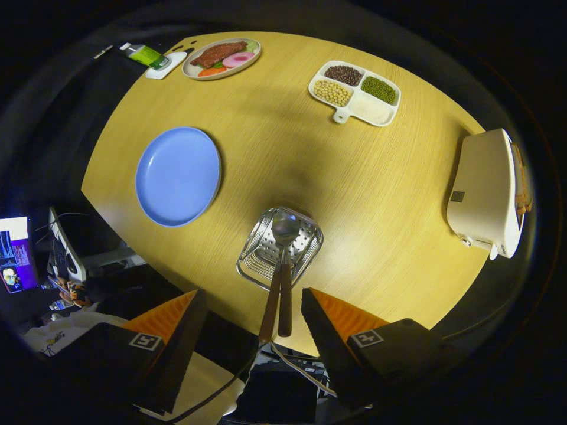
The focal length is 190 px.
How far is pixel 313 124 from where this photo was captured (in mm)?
292

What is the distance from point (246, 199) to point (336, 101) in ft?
0.826

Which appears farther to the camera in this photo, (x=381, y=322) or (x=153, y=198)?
(x=153, y=198)

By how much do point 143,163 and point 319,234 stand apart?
0.365 m

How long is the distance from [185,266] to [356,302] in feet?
1.107

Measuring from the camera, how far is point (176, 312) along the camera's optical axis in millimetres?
92

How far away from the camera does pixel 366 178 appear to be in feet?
0.934

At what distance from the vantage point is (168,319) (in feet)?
0.271

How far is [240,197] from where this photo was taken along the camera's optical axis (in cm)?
31.5

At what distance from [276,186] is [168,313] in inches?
10.04

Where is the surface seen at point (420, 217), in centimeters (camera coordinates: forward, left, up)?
(27.1, -23.8, -0.6)

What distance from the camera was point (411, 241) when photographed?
0.903ft

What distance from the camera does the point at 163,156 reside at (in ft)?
1.047

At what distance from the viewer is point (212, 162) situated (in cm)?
30.8

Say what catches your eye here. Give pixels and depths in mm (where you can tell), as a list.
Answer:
- small white tray [166,66]
- lit screen [12,252]
- desk [374,195]: 283 mm
- green-labelled package [145,55]
- white appliance [486,195]
- spoon [284,236]

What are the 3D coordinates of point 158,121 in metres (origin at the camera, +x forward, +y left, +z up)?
(0.332, 0.276, 0.249)

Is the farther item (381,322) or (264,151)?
(264,151)

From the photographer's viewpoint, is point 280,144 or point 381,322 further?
point 280,144
